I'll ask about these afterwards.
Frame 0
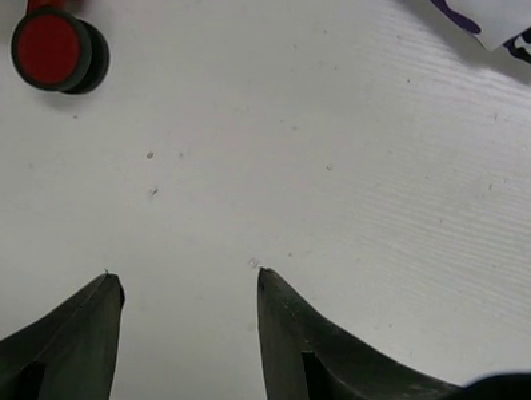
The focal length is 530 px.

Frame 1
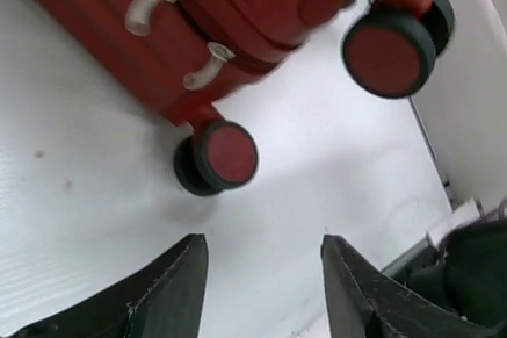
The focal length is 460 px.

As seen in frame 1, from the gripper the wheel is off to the right.
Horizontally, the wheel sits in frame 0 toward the left.
